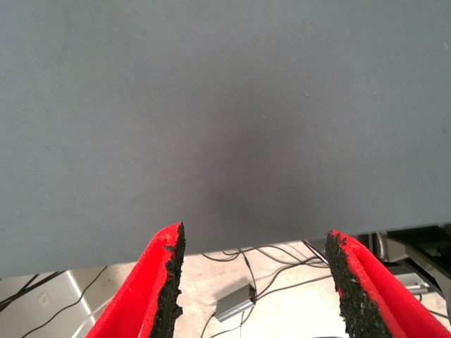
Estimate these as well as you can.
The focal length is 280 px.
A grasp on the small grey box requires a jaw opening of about 0.11m.
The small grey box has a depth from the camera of 1.40m.
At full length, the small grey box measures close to 0.25m.
